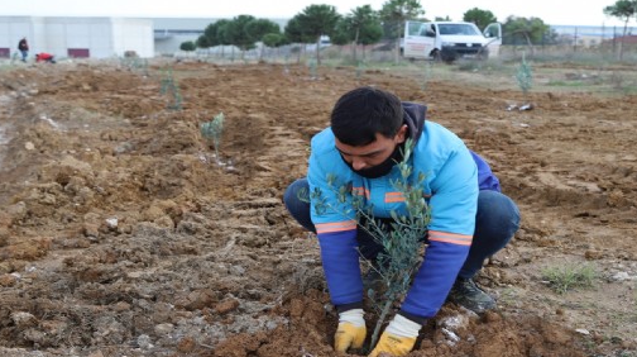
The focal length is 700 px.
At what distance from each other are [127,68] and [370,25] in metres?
12.3

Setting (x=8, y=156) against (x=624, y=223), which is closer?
(x=624, y=223)

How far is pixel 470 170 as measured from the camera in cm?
265

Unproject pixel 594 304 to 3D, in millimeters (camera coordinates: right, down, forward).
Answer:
(1258, 573, 3144)

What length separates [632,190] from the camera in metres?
5.26

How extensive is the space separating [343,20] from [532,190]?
2561cm

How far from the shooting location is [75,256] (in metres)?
3.91

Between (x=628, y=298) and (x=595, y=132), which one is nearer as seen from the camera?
(x=628, y=298)

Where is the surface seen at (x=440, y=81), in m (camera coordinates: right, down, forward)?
(2.63, -2.08, 15.03)

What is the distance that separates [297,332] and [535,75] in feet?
52.5

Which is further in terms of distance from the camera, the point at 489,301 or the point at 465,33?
the point at 465,33

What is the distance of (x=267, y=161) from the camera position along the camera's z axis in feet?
22.1

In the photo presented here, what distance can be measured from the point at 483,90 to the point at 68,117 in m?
7.30

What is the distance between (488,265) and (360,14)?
1046 inches

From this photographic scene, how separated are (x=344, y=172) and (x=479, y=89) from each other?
11.0 metres

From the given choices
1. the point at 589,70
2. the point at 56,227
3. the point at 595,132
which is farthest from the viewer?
the point at 589,70

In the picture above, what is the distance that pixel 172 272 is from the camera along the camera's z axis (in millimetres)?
3557

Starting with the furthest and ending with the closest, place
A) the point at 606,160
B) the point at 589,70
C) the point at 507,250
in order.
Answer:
the point at 589,70, the point at 606,160, the point at 507,250

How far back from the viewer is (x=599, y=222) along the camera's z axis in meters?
4.66

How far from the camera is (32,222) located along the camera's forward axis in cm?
491

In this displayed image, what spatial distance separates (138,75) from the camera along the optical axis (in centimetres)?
1673

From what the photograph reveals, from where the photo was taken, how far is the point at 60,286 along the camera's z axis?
3.50 m

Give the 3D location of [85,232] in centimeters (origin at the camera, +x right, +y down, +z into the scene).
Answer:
(-146, 34, 449)
